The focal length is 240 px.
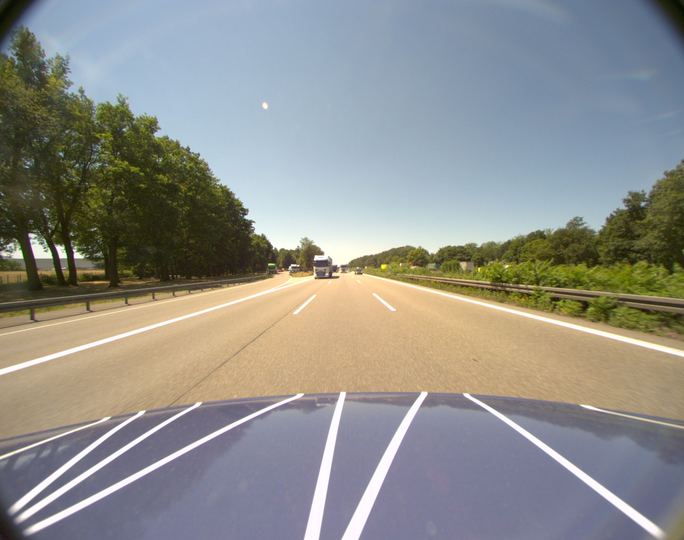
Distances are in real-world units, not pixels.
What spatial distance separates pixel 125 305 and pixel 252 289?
942 cm

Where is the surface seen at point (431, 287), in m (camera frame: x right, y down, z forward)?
(6.57, 1.12, 17.86)

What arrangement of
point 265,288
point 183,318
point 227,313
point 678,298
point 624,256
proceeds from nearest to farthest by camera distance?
1. point 678,298
2. point 183,318
3. point 227,313
4. point 265,288
5. point 624,256

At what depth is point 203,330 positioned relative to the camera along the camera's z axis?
22.8ft

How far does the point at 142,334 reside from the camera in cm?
696

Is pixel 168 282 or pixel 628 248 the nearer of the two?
pixel 168 282

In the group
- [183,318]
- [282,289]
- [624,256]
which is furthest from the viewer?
[624,256]

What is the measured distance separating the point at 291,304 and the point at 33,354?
7638 millimetres

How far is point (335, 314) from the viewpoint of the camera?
28.7 ft

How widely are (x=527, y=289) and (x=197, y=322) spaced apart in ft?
39.0

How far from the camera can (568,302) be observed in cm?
739

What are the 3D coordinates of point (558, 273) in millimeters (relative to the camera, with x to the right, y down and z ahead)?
(7618, 36, 8500)

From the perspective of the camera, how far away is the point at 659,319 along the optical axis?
5.59 metres

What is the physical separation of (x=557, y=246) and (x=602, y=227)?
1247 cm

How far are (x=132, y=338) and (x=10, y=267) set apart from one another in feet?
130

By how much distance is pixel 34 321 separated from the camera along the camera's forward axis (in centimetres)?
885

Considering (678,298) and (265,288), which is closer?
(678,298)

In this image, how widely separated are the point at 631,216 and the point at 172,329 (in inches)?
2868

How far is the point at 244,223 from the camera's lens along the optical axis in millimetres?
58513

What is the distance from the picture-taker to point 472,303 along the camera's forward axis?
10.0m

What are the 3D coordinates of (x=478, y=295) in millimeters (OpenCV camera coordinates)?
(6723, 1133, 12000)

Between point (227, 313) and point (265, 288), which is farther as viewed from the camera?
point (265, 288)

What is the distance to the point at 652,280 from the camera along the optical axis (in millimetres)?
6323
